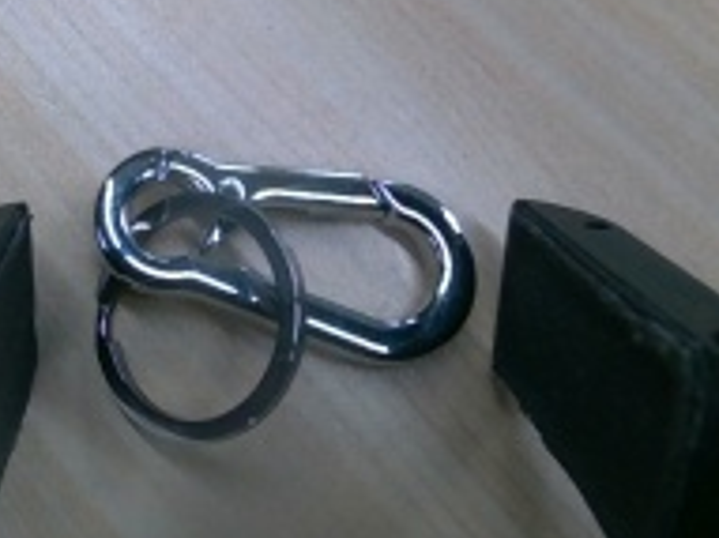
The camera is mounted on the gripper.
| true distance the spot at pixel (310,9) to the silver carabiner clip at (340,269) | 3.7 cm |
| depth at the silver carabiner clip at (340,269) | 11.2 cm |
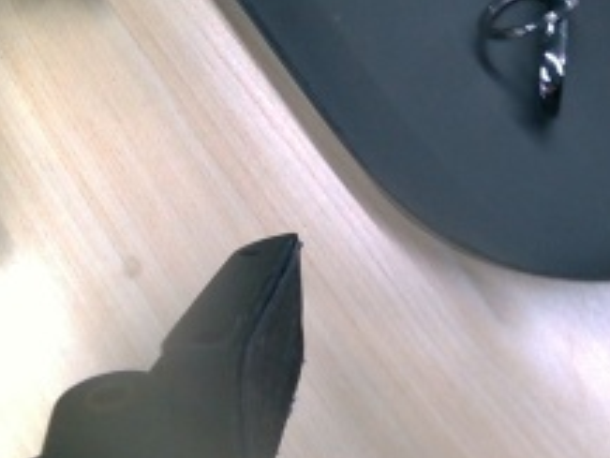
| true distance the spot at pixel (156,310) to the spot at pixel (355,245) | 6.2 cm |
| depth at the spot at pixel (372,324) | 17.7 cm |
